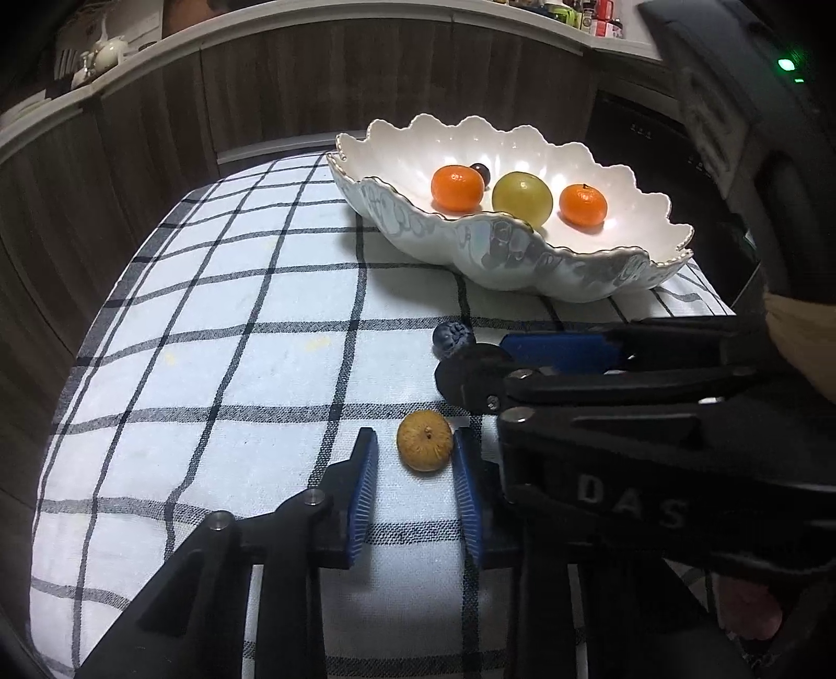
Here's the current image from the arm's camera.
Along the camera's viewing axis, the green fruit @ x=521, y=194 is 7.9 in out.
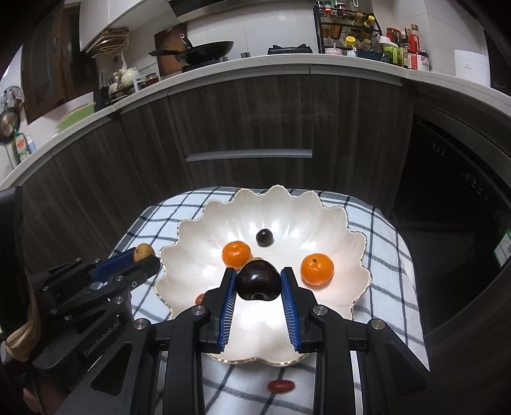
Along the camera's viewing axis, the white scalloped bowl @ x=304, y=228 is 12.6 in out.
